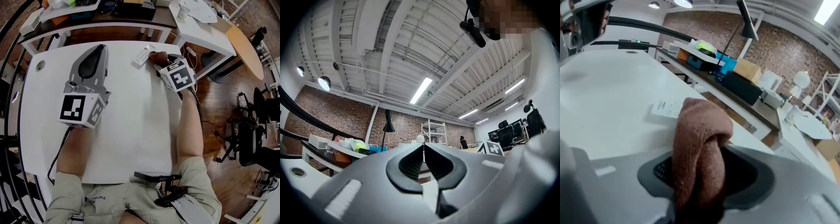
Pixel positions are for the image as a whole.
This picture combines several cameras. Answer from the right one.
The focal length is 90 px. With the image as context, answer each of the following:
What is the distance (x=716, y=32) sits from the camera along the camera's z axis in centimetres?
218.9

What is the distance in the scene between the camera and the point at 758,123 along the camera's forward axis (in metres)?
0.370

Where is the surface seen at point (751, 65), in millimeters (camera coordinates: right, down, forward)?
(250, -222, 351)

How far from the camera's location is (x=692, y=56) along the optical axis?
51.6 cm

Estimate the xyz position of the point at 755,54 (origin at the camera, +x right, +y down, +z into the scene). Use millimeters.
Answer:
(1441, -1473, 1774)

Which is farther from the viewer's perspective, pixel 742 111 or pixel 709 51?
pixel 709 51

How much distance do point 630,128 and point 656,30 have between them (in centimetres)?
107.3

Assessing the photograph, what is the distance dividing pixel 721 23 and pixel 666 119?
3.441 m

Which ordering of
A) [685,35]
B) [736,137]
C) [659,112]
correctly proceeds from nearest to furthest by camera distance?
[659,112], [736,137], [685,35]

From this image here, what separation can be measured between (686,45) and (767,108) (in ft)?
2.153

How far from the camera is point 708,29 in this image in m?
2.318

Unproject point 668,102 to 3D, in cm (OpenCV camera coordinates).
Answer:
(-6.7, -1.8, 18.2)

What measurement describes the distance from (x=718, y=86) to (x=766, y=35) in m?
2.551

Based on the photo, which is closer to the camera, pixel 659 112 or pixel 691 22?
pixel 659 112

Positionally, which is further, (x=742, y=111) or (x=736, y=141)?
(x=742, y=111)

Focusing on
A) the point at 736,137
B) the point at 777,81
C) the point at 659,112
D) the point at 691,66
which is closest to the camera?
the point at 659,112

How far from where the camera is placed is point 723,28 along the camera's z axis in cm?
201.7

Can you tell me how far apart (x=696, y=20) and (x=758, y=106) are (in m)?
4.112

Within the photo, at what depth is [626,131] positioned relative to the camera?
107 millimetres

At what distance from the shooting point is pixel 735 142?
0.168 m

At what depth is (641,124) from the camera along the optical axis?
0.408 ft

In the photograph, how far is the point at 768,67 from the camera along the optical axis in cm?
169.1

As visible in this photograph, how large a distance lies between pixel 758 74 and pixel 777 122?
281 mm
